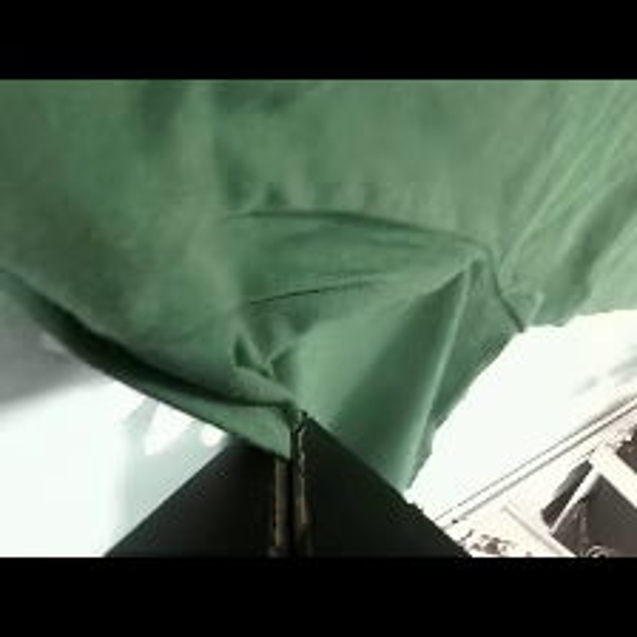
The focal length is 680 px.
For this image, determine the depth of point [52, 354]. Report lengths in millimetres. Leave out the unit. 142
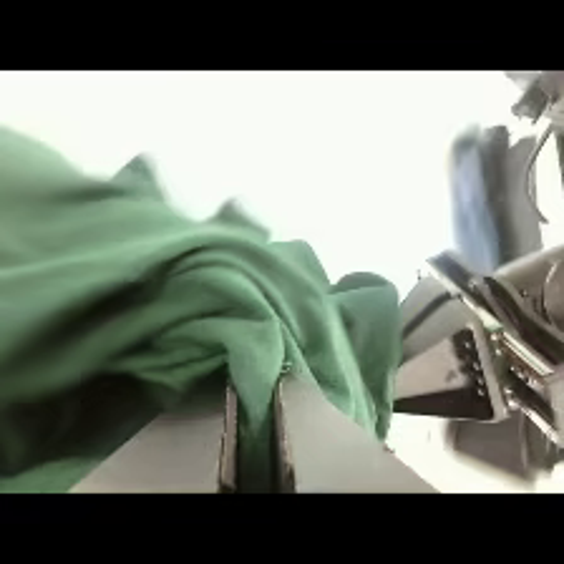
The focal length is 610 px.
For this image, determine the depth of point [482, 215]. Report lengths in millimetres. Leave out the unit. 686
